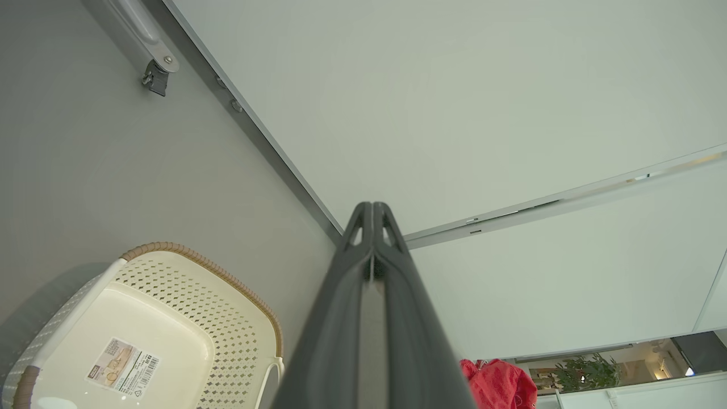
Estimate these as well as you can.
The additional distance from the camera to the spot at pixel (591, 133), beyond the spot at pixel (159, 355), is 232 millimeters.
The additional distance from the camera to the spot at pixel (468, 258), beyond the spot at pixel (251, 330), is 492 millimeters.
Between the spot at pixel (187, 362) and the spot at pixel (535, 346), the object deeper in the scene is the spot at pixel (535, 346).
